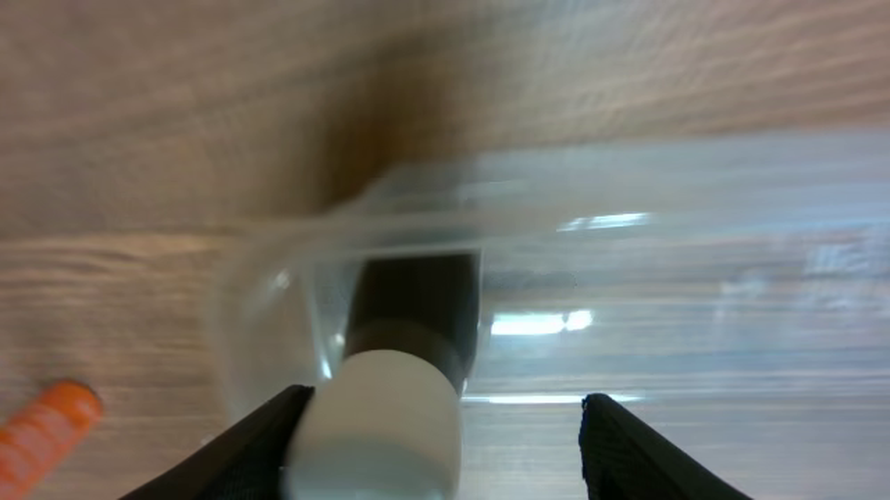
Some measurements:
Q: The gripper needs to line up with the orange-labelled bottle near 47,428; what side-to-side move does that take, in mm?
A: left 173 mm
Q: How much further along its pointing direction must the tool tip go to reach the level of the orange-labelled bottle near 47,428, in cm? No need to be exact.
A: 7 cm
